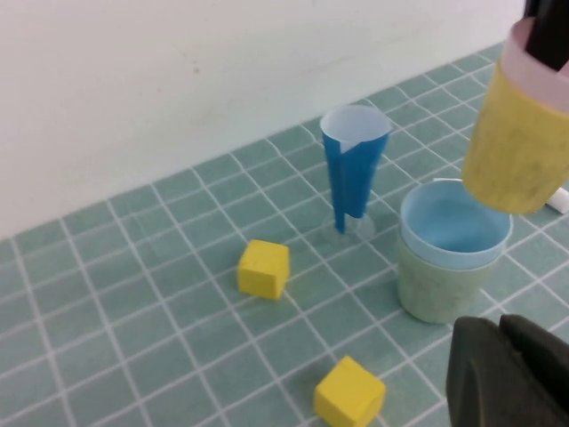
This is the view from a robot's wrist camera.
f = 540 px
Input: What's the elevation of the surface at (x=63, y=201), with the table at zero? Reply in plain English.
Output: It's 1.6 cm up.
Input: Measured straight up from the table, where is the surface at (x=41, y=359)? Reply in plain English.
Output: It's 0.0 cm up.
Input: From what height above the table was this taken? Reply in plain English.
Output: The camera is at 38.7 cm.
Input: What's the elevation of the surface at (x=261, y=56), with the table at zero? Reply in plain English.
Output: Its height is 10.6 cm.
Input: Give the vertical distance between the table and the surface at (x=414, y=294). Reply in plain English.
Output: Its height is 3.8 cm.
